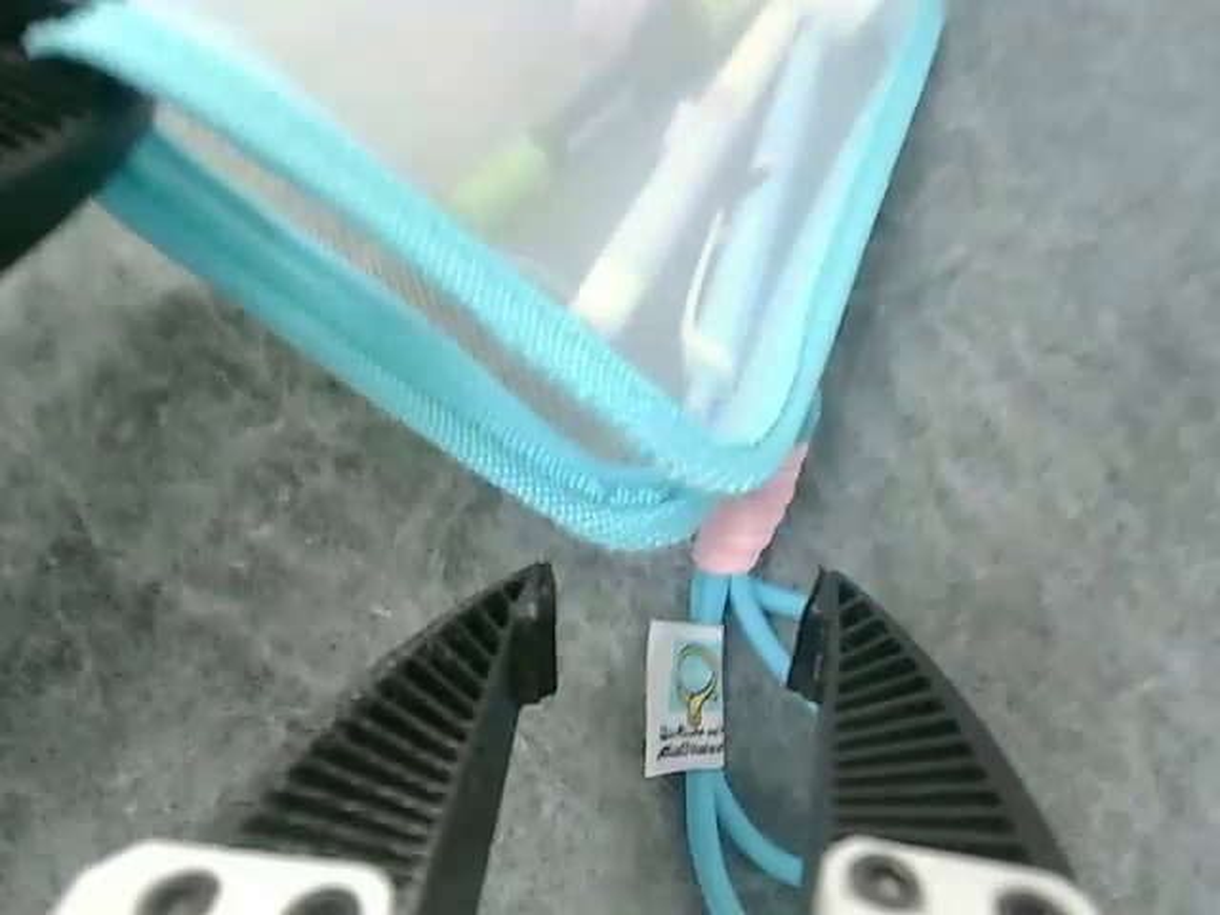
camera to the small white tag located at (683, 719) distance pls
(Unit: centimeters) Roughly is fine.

18 cm

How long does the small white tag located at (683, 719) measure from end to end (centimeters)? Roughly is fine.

3 cm

